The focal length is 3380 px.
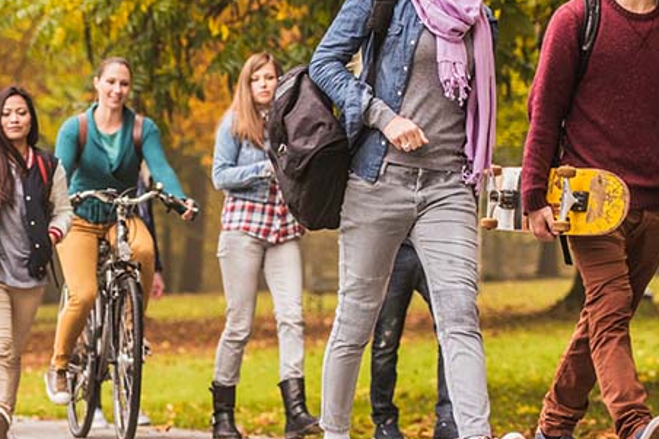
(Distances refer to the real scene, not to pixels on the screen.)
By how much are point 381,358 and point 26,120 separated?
7.95 ft

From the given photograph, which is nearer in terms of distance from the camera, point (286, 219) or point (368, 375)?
point (286, 219)

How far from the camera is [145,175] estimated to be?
21.0 m

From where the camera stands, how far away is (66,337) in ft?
65.8

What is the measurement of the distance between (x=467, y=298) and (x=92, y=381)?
735 centimetres

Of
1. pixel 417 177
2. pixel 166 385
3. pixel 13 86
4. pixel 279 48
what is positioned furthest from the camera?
pixel 166 385

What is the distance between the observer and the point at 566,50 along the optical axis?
13.3 meters

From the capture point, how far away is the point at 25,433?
21085mm

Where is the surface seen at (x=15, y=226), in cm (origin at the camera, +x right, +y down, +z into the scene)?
(-176, 4, 1889)

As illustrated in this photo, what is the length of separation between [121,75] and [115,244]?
996 millimetres

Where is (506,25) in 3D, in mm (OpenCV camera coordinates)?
(1024, -1121, 19526)

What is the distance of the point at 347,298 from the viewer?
43.6 ft

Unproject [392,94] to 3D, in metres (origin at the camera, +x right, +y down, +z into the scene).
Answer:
(0.24, -0.48, 13.01)

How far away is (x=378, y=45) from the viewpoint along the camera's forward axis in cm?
1317

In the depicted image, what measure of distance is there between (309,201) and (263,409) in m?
14.0

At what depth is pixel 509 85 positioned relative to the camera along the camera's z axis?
2490cm

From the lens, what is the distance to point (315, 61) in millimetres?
13114

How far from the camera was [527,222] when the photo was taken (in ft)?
45.3

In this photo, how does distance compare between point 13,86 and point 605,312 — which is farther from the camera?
point 13,86

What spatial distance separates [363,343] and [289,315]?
6.07 m

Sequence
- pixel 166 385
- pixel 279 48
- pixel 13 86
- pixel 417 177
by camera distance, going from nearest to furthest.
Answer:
pixel 417 177 < pixel 13 86 < pixel 279 48 < pixel 166 385

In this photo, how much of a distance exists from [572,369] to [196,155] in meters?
55.1
